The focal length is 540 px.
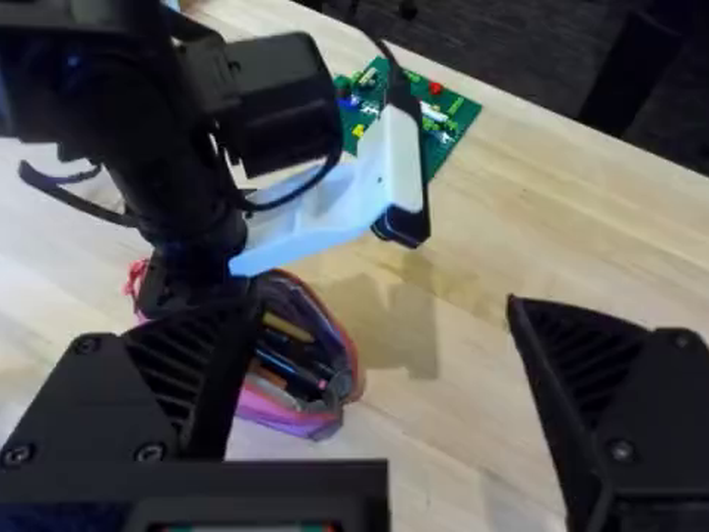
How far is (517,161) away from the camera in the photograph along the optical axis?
2.122 ft

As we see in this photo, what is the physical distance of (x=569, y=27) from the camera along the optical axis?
2.100 meters

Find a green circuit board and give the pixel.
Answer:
(457, 111)

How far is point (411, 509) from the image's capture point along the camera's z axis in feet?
1.537

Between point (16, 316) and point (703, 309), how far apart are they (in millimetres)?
700

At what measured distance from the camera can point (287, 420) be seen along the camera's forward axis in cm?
44.4

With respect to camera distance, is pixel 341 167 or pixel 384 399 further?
pixel 384 399

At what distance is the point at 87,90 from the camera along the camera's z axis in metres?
0.244

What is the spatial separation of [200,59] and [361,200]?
112 mm

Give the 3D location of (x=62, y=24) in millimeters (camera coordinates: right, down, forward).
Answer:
(-121, -101, 229)

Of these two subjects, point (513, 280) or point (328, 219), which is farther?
point (513, 280)

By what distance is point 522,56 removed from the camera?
79.17 inches

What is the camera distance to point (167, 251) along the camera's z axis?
33.0cm

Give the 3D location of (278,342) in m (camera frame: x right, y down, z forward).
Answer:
(-0.067, 0.068, 0.487)

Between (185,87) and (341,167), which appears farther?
(341,167)

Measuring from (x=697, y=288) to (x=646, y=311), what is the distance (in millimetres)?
69

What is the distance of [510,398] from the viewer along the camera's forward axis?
513mm

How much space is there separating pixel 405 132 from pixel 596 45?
210.6cm
